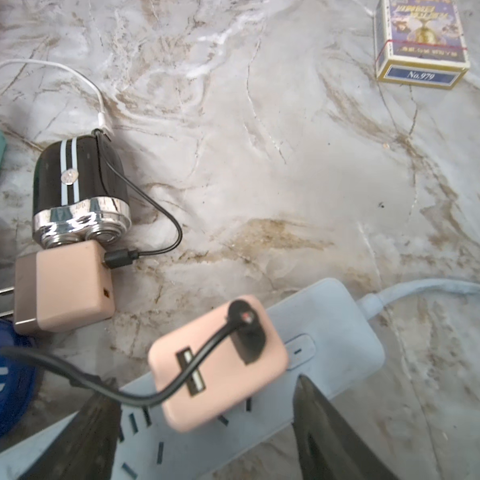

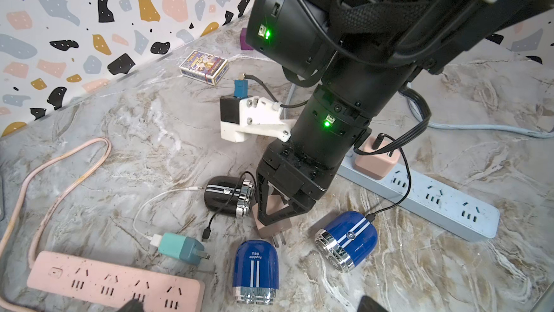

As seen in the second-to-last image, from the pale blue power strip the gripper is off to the left.
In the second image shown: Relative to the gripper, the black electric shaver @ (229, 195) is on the left.
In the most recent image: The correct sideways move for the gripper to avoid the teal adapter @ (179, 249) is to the right.
